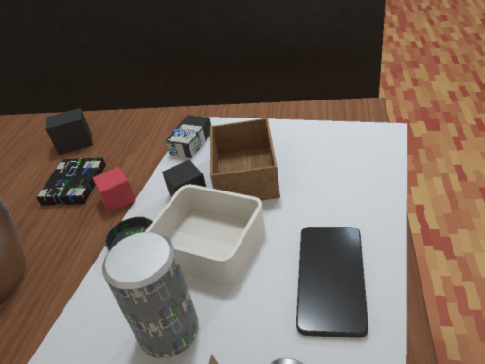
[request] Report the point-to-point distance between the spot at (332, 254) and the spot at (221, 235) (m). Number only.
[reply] 0.143
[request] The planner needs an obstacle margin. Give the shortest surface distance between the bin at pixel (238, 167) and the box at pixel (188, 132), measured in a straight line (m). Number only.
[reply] 0.035
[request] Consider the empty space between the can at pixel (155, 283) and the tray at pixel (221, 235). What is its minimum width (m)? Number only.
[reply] 0.041
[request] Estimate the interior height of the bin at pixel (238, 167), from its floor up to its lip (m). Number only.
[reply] 0.052
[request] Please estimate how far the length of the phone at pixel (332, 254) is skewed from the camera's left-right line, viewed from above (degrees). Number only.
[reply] 82
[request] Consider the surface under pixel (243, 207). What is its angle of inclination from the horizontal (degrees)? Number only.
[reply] 90
